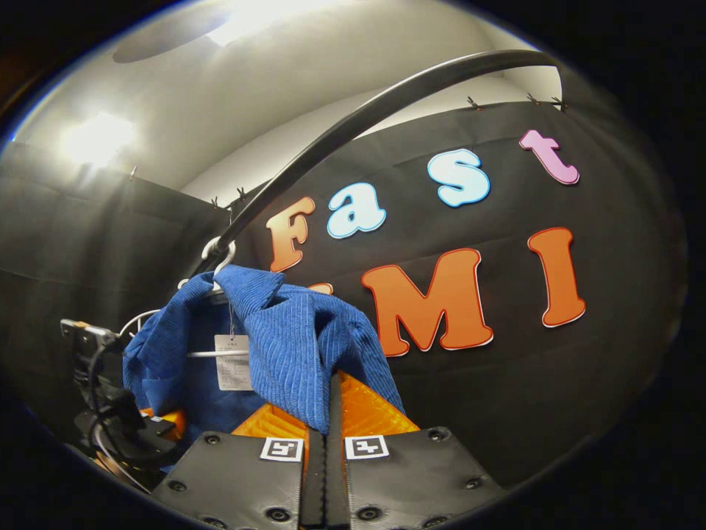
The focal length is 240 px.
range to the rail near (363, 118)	12.8cm
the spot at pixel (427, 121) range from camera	82.2cm
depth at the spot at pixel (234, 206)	131.1cm
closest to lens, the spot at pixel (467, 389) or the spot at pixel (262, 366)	The spot at pixel (262, 366)
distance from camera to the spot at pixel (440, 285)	65.2cm
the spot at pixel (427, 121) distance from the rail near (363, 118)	97.7cm
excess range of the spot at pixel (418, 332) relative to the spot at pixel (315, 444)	58.5cm
